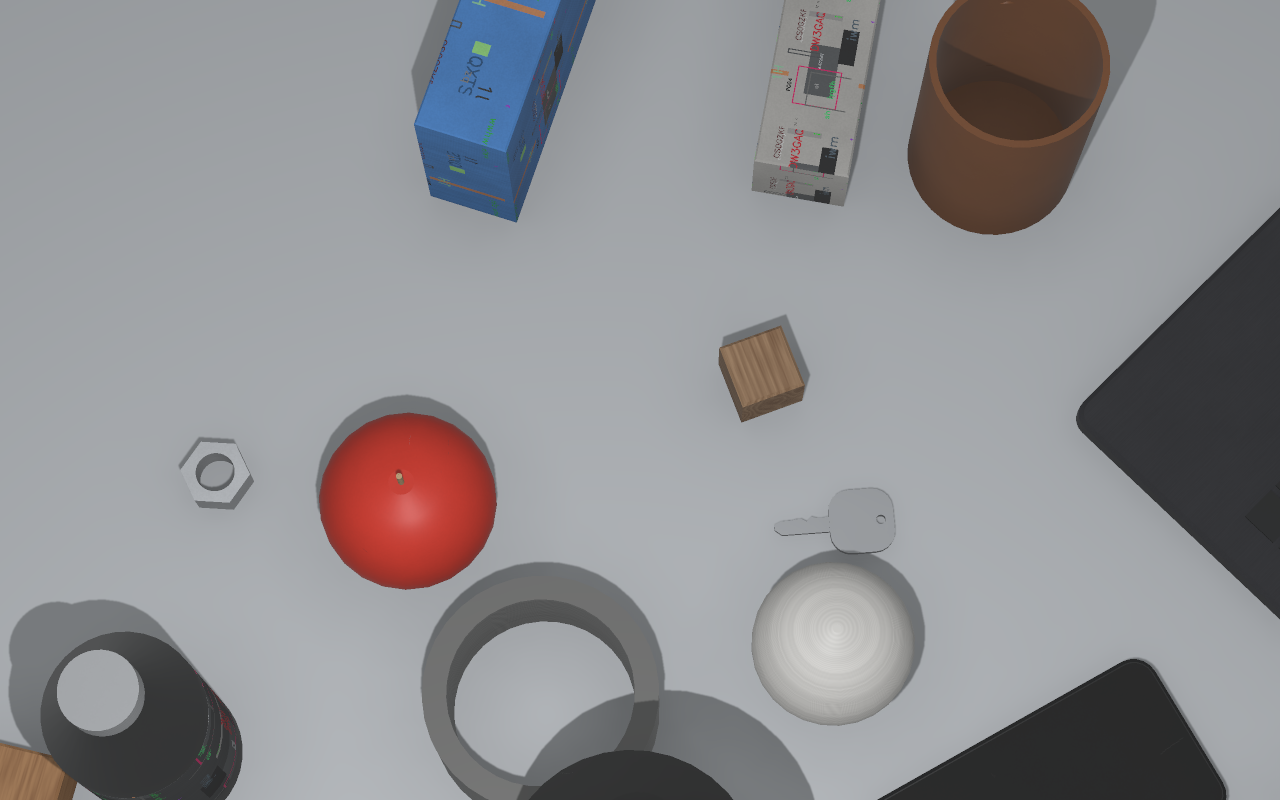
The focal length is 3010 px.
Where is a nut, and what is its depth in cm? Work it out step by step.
Position in the image: (206, 458)
Edge pixels: (200, 442), (233, 508)
Span in pixels = √((233 - 200)² + (508 - 442)²) = 74 px
True span ≈ 3.2 cm
Distance = focal length · true span / span in pixels = 3010 · 3.2 / 74 = 130.2 cm
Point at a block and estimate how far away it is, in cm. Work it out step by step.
Position in the image: (761, 373)
Edge pixels: (748, 337), (774, 410)
Span in pixels = √((774 - 748)² + (410 - 337)²) = 77 px
True span ≈ 3.3 cm
Distance = focal length · true span / span in pixels = 3010 · 3.3 / 77 = 129.0 cm
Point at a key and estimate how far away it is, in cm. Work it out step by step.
Position in the image: (850, 522)
Edge pixels: (774, 528), (893, 519)
Span in pixels = √((893 - 774)² + (528 - 519)²) = 119 px
True span ≈ 5.1 cm
Distance = focal length · true span / span in pixels = 3010 · 5.1 / 119 = 129.0 cm
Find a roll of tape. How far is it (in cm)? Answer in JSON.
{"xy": [511, 613], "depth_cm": 123.7}
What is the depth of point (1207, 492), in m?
1.267
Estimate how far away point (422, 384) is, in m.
1.294
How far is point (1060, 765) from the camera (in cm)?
124.1
